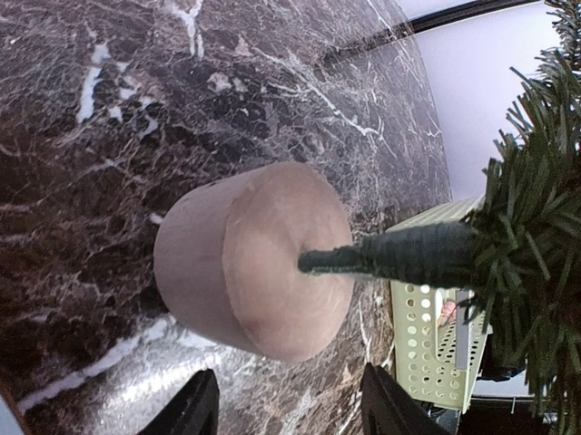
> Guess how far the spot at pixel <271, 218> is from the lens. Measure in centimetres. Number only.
10.3
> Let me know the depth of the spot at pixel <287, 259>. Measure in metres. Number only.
0.107
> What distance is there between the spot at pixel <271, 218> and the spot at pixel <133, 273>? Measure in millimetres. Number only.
60
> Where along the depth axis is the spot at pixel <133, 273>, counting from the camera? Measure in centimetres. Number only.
11.2
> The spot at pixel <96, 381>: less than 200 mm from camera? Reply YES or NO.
YES
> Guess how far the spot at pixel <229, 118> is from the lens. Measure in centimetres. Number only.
15.8
